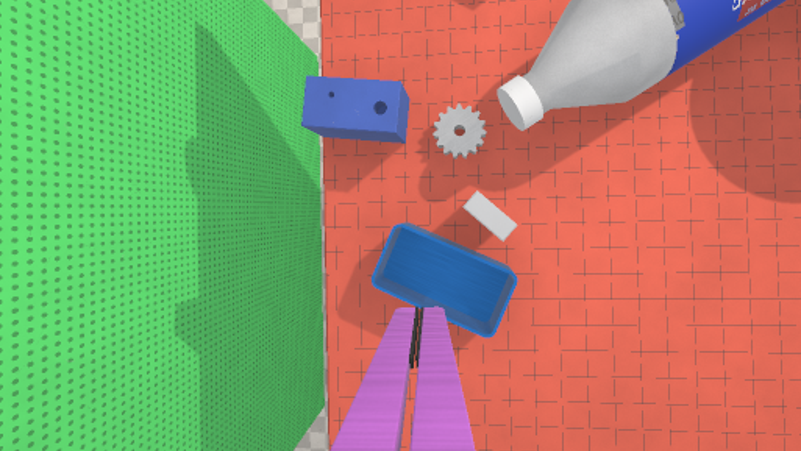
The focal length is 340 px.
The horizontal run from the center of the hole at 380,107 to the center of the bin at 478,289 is 117 mm.
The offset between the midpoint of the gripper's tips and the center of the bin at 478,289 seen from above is 9 mm.
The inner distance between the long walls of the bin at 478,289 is 42 mm.
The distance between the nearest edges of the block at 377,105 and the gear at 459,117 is 21 mm.
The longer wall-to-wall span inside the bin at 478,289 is 84 mm.
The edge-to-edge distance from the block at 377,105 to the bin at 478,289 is 58 mm.
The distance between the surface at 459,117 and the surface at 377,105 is 57 mm.
